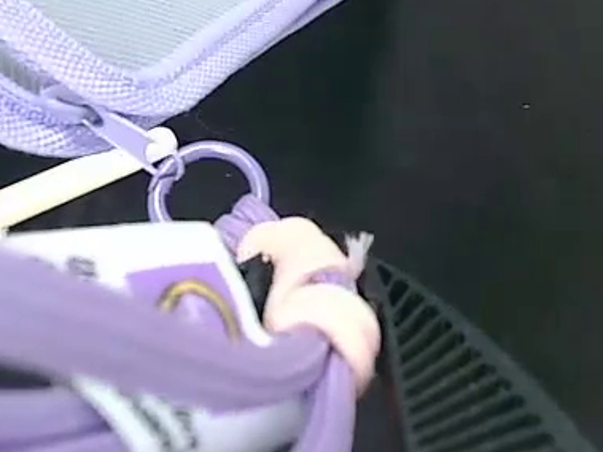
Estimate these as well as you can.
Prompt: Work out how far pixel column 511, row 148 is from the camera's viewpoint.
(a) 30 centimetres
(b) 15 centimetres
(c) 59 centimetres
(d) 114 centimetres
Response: (a)

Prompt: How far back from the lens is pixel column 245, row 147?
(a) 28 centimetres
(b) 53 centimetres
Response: (a)

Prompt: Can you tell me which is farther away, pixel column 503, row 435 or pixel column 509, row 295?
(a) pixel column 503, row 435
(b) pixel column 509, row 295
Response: (b)

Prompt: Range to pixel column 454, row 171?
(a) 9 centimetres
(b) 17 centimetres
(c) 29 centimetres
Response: (c)

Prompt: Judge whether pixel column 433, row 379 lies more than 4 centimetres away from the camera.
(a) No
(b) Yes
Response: (b)

